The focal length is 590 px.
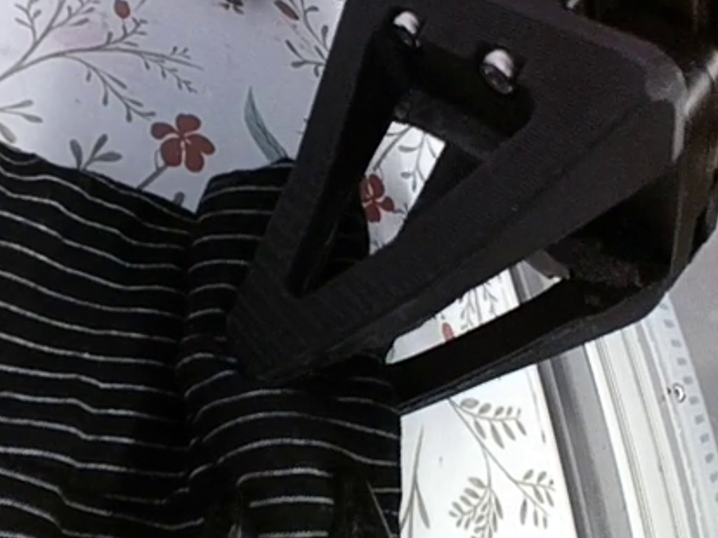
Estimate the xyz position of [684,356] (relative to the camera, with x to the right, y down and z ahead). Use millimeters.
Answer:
(184, 53, 301)

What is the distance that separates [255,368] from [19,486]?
0.145ft

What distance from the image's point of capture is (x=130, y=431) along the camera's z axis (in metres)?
0.098

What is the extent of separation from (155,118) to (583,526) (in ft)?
0.708

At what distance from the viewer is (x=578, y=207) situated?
0.259ft

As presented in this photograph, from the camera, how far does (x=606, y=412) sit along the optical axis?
0.221 m

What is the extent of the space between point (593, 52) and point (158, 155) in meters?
0.104

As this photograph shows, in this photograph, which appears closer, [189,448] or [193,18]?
[189,448]

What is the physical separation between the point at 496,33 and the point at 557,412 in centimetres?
18.8

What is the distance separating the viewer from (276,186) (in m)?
0.124

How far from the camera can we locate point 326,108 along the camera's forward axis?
0.330 feet

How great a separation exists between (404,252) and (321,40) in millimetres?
146

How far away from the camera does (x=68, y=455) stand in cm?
8.8

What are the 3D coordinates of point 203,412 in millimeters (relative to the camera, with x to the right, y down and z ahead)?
(-25, 24, 93)

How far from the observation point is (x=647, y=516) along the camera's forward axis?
21.4 centimetres

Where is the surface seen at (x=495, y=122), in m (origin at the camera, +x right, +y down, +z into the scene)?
(0.023, -0.024, 0.094)

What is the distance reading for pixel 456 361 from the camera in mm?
122

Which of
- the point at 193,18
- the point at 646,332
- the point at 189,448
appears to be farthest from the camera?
the point at 646,332

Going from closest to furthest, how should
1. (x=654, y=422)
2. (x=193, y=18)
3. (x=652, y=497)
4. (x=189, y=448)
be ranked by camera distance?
(x=189, y=448)
(x=193, y=18)
(x=652, y=497)
(x=654, y=422)

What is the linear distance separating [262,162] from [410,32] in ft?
0.239

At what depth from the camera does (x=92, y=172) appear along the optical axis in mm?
121

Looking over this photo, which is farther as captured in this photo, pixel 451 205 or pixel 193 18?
pixel 193 18

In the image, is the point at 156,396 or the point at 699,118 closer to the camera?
the point at 699,118
